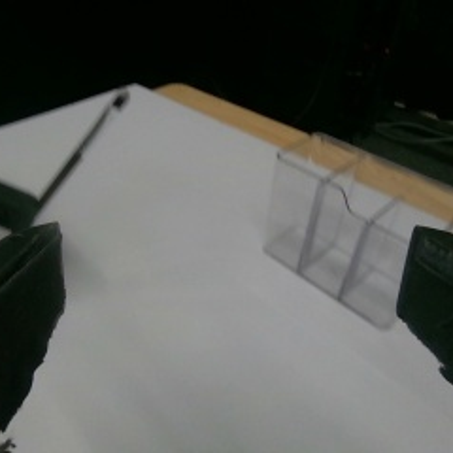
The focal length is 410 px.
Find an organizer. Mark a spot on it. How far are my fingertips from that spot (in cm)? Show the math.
Where the fingertips would meet: at (222, 250), depth ≈ 11.2 cm
Organizer: at (316, 227), depth ≈ 32.4 cm
Ahead = object depth − fingertip depth = 32.4 − 11.2 = 21.2 cm
Right of the fingertips ≈ 9.1 cm
Down from the fingertips ≈ -0.5 cm
Total distance = √(ahead² + right² + down²) = √(21.2² + 9.1² + (-0.5)²) = 23.1 cm
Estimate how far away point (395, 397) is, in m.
0.276
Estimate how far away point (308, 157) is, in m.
0.349
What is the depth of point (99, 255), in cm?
38.0
